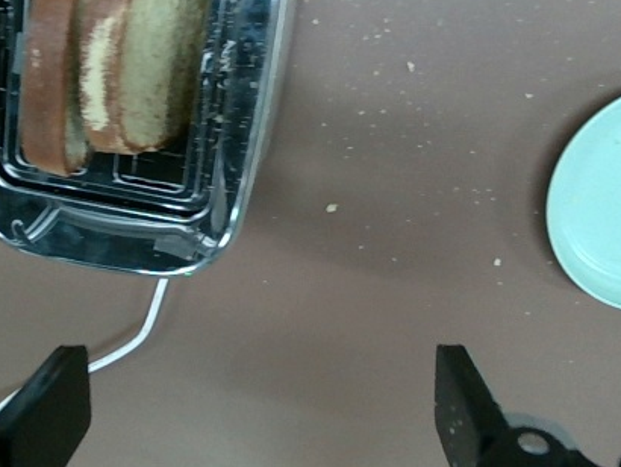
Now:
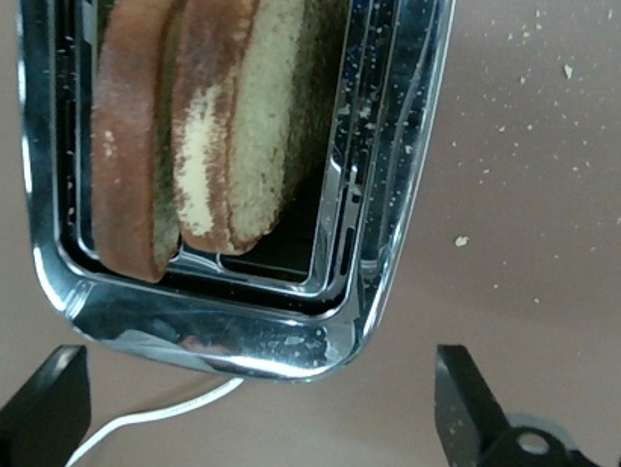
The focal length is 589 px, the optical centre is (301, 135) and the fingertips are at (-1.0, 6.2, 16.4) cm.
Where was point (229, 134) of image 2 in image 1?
[119, 52]
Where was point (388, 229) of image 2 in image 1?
[241, 145]
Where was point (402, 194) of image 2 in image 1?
[251, 119]
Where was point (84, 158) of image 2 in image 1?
[13, 92]
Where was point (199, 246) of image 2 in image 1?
[98, 143]
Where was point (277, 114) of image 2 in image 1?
[160, 57]
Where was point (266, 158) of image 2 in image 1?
[151, 87]
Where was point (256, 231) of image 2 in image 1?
[142, 141]
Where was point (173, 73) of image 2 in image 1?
[83, 12]
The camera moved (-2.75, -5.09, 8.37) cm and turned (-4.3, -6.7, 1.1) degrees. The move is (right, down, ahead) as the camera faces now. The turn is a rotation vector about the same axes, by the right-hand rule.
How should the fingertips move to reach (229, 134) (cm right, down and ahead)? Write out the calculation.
Match in image 1: (119, 52)
Lens distortion: small
Corrected for the turn = (119, 52) rotated by (4.3, 6.7, -1.1) degrees = (188, 12)
Parallax in y = 12 − 134 = -122 px
Pixels from centre = 12 − 135 = -123 px
Depth = (focal length × move down − pixels from centre × move ahead) ÷ parallax = (589 × (-5.09) − (-123) × 8.37) ÷ (-122) = (-2998.01 − (-1029.51)) ÷ (-122) = -1968.5 ÷ (-122) = 16.1 cm
Right of the camera = (x − centre x) × depth ÷ focal length = (229 − 301) × 16.1 ÷ 589 = -2.0 cm
Down from the camera = (y − centre y) × depth ÷ focal length = (134 − 135) × 16.1 ÷ 589 = 0.0 cm
From the fingertips = (right, down, depth) − fingertips = (-2.0, 0.0, 16.1) − (-1.0, 6.2, 16.4) = (-1.0, -6.2, -0.3) cm
Would the fingertips close on that exact spot? no
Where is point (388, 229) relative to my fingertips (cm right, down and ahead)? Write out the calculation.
Match in image 1: (241, 145)
Lens distortion: small
Corrected for the turn = (241, 145) rotated by (4.3, 6.7, -1.1) degrees = (310, 101)
Parallax in y = 101 − 229 = -128 px
Pixels from centre = 101 − 135 = -34 px
Depth = (focal length × move down − pixels from centre × move ahead) ÷ parallax = (589 × (-5.09) − (-34) × 8.37) ÷ (-128) = (-2998.01 − (-284.58)) ÷ (-128) = -2713.43 ÷ (-128) = 21.2 cm
Right of the camera = (x − centre x) × depth ÷ focal length = (388 − 301) × 21.2 ÷ 589 = 3.1 cm
Down from the camera = (y − centre y) × depth ÷ focal length = (229 − 135) × 21.2 ÷ 589 = 3.4 cm
From the fingertips = (right, down, depth) − fingertips = (3.1, 3.4, 21.2) − (-1.0, 6.2, 16.4) = (4.1, -2.8, 4.8) cm
Would the fingertips close on that exact spot? no
